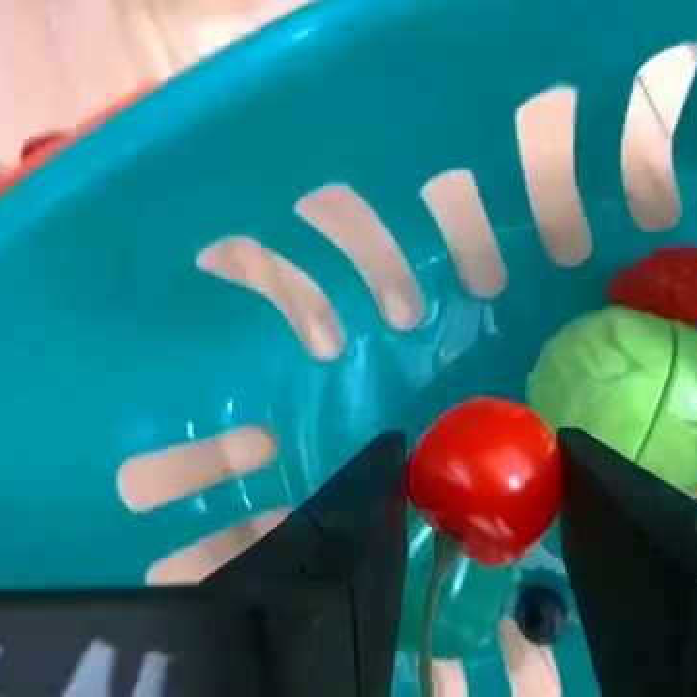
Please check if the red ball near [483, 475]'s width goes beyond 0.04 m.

No.

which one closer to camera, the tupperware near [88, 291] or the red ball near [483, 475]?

The red ball is closer to the camera.

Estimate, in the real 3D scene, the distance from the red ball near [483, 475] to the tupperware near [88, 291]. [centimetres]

They're about 8.8 cm apart.

